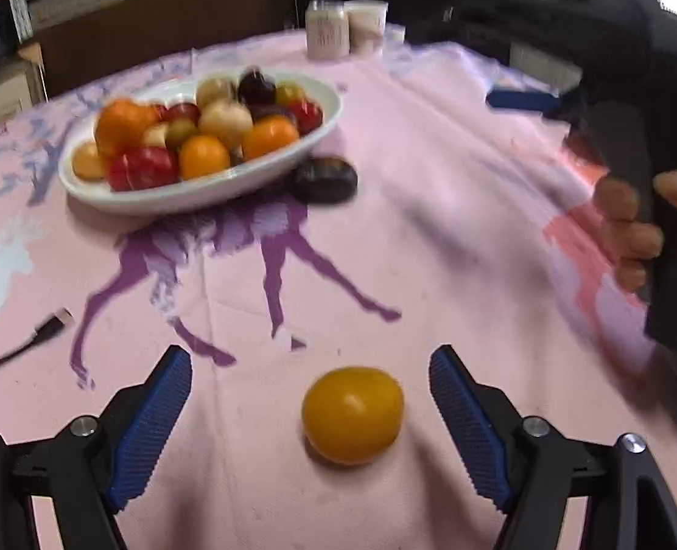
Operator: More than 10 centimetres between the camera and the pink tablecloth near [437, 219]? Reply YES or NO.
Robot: YES
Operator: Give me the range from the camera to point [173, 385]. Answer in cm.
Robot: ~10.3 centimetres
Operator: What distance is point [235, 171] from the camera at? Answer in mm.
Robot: ~209 millimetres
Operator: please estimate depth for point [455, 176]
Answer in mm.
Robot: ~273 millimetres
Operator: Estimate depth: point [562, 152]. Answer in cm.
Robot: ~30.4 centimetres
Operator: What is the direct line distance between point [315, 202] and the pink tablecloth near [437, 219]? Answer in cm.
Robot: ~8.3 centimetres
